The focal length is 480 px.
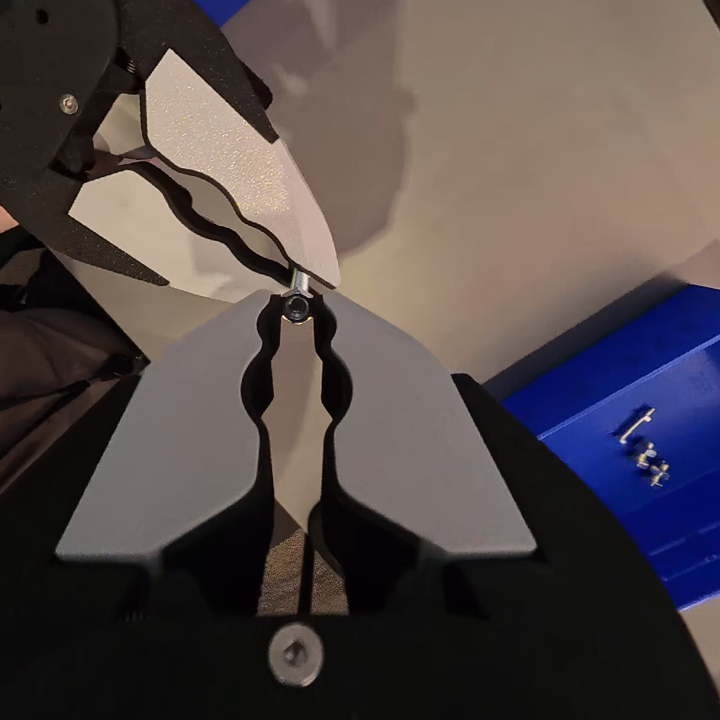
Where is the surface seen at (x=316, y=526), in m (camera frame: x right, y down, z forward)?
(-0.056, 0.187, 0.555)

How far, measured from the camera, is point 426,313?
0.48 m

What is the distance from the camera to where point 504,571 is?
0.07 m

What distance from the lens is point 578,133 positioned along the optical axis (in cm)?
41.7

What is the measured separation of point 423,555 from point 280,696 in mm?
26

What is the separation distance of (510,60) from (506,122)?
48 millimetres

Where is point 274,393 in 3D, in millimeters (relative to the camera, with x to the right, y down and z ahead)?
(-99, 36, 522)

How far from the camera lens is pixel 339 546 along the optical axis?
0.261 feet

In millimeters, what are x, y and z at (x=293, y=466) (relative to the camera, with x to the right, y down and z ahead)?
(-80, 119, 546)

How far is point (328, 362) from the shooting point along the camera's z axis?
0.10m

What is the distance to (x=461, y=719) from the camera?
50 mm

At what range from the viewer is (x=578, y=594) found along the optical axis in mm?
66

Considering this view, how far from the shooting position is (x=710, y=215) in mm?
444

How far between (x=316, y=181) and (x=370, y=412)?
385 mm

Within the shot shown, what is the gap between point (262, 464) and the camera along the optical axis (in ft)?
0.26
